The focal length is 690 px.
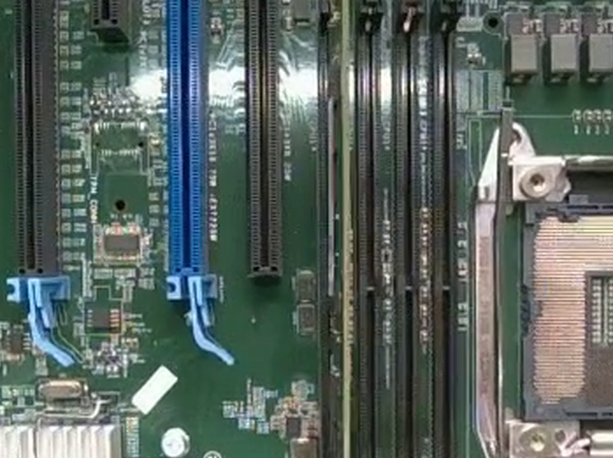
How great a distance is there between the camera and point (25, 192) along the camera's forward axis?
0.186m

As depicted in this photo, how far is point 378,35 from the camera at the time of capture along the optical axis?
0.628 ft

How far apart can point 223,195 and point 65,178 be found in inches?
1.73

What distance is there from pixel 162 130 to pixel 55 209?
0.036 meters

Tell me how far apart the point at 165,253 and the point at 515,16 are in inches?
4.54

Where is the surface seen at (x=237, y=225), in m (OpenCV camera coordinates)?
(-0.019, -0.001, 0.190)

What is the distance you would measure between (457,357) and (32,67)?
13.8cm

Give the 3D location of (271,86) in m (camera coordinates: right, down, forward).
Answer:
(-0.010, -0.038, 0.191)

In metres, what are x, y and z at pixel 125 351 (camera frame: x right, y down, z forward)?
(-0.050, 0.034, 0.187)

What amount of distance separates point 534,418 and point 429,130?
3.28 inches

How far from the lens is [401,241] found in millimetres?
189

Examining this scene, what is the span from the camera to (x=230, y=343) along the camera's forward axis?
0.616ft

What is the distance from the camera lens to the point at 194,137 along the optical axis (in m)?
0.186

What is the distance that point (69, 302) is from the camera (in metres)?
0.188

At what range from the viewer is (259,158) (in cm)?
18.9

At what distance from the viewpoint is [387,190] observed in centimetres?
19.0

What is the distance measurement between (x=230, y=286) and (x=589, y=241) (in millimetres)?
98

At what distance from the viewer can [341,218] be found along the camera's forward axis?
18.9cm
